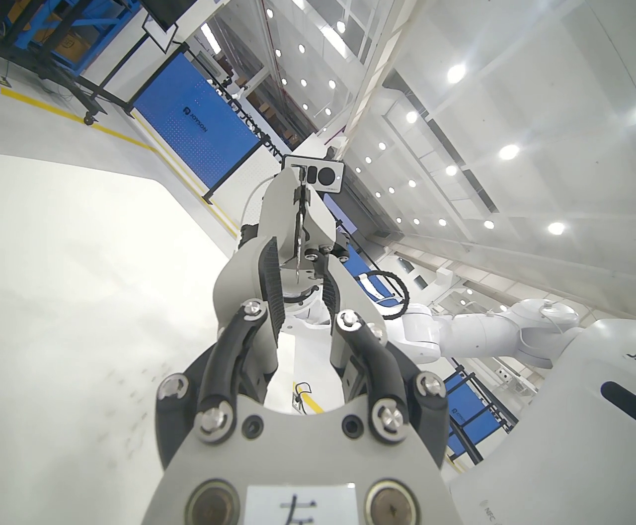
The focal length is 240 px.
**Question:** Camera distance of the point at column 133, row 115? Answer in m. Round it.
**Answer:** 2.8 metres

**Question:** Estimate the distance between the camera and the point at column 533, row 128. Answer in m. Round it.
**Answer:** 2.6 metres

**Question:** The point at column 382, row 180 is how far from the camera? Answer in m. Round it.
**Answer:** 5.9 metres

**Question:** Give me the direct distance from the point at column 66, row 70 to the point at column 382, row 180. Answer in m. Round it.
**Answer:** 5.7 metres

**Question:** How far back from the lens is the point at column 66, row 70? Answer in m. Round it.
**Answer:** 1.6 metres

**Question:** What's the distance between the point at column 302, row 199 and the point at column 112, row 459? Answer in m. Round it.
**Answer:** 0.3 metres

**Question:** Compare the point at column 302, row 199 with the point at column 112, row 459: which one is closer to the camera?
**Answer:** the point at column 302, row 199

